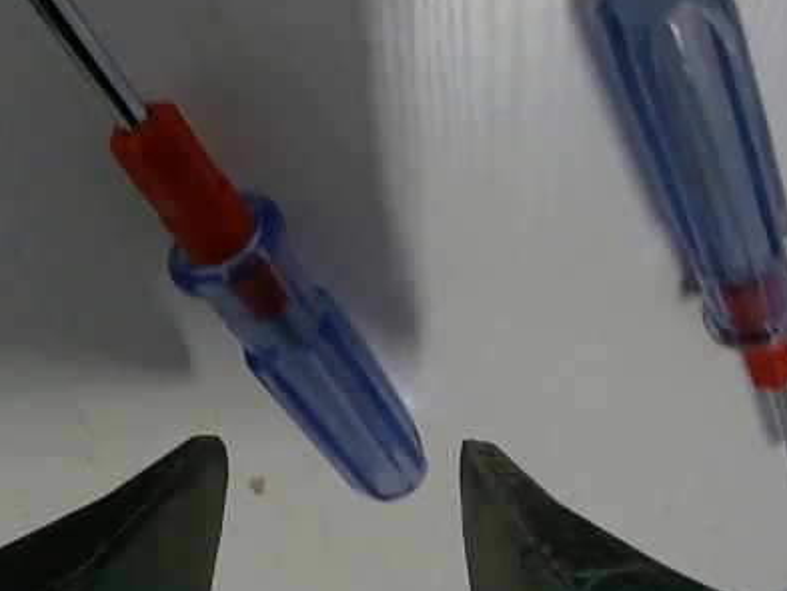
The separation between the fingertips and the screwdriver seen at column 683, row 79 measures 86 mm.
